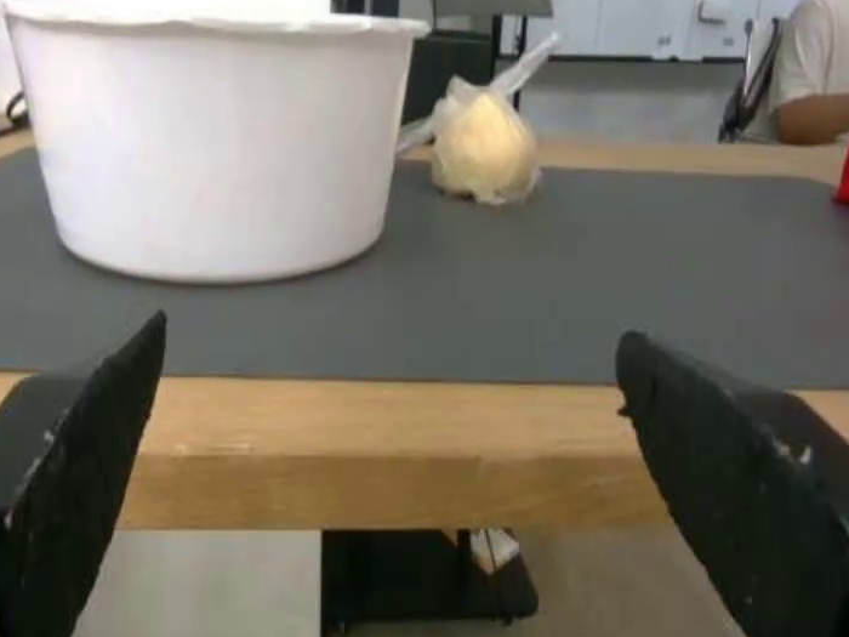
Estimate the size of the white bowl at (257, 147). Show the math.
Actual span ~ 16.9 cm
Edge pixels: (36, 138), (393, 154)
Span in pixels = sqrt((393 - 36)**2 + (154 - 138)**2) = 357 px
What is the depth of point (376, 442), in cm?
18.3
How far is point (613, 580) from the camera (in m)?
1.352
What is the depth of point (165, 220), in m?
0.254
